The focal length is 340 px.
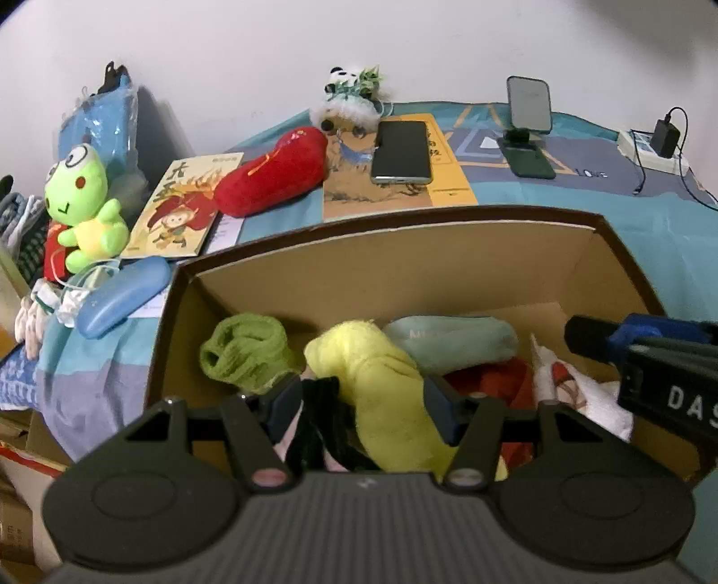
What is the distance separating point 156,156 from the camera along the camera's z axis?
521 millimetres

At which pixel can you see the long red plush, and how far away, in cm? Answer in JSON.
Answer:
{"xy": [273, 170], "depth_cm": 36.6}

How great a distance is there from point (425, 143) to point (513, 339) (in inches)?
12.90

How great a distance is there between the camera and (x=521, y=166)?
1.338 ft

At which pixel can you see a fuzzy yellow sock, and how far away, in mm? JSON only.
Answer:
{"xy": [385, 391], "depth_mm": 167}

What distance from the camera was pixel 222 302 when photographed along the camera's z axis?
23.0 cm

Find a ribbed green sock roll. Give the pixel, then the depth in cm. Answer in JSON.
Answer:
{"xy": [244, 351], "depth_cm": 21.1}

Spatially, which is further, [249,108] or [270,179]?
[249,108]

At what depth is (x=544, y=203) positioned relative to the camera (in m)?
0.37

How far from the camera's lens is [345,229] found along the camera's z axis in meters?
0.21

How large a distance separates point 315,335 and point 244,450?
21.5 centimetres

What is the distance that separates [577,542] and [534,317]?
27.1cm

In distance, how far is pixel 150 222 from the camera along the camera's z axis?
15.29 inches

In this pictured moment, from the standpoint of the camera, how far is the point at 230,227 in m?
0.39

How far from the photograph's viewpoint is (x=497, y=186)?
390 mm

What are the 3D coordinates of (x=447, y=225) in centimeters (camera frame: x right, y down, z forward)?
(5.3, -4.9, 21.8)

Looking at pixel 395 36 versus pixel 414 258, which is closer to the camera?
pixel 414 258

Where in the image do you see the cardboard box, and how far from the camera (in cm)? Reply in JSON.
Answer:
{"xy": [404, 269], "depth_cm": 24.2}

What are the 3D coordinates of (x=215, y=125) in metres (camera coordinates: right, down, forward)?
(-0.275, -0.307, 0.490)

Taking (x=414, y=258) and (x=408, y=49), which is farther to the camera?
(x=408, y=49)

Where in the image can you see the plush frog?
(85, 207)

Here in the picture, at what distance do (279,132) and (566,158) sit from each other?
0.47m
